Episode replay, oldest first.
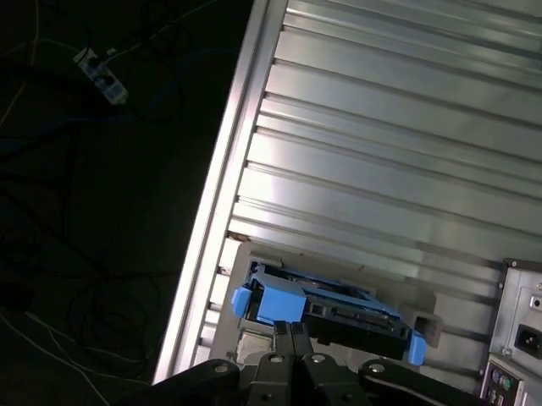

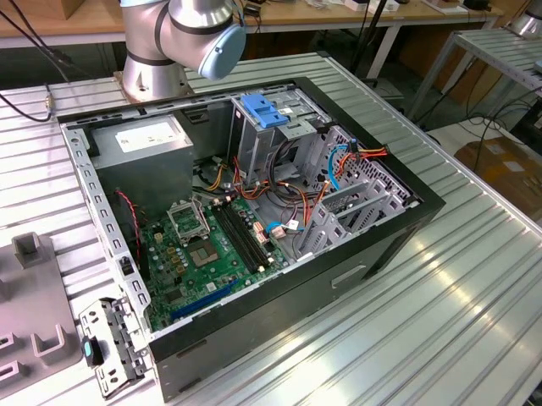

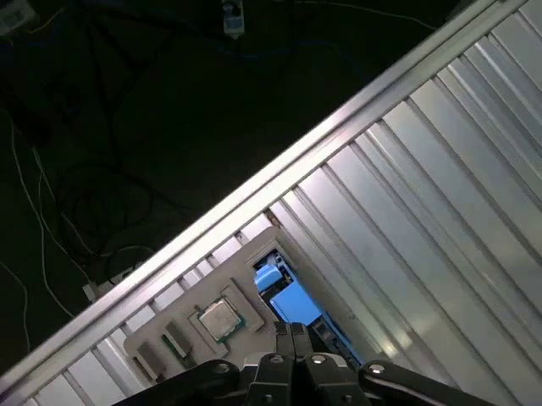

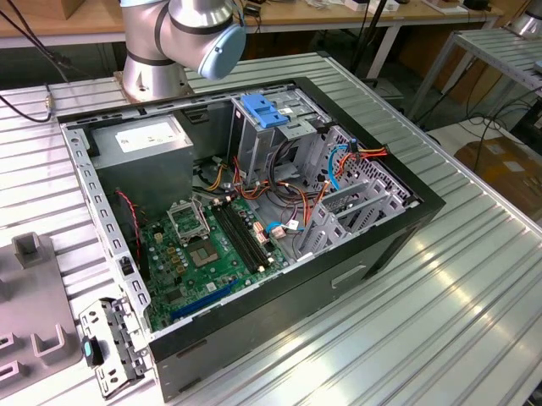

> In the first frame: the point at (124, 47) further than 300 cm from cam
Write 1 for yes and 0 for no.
0
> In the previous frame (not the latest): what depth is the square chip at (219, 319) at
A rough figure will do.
I'd say 34 cm.
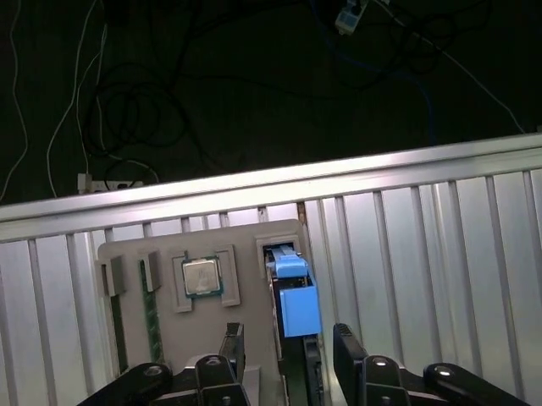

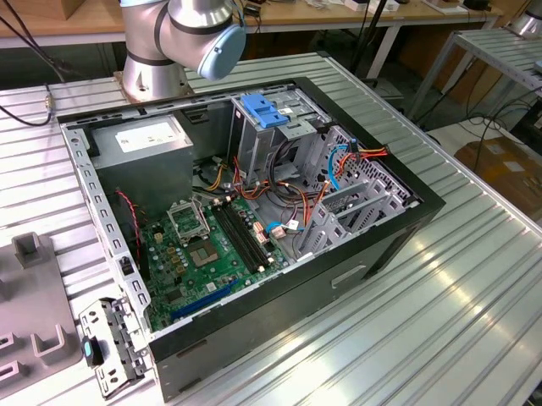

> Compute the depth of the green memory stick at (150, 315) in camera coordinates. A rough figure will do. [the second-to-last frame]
The depth is 32 cm.
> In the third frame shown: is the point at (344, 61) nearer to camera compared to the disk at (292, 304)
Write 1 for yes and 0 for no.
0
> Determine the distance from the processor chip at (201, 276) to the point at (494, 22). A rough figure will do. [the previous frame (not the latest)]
143 cm
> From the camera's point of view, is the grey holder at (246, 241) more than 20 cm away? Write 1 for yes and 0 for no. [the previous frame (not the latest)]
1
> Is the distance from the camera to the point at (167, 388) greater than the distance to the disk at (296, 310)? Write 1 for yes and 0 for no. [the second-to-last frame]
0
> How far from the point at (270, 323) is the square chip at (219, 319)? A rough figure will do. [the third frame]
Around 5 cm, point to point.
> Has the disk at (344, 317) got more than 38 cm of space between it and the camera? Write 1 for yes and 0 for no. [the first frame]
0
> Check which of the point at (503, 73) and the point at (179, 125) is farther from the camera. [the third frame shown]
The point at (179, 125) is further away.
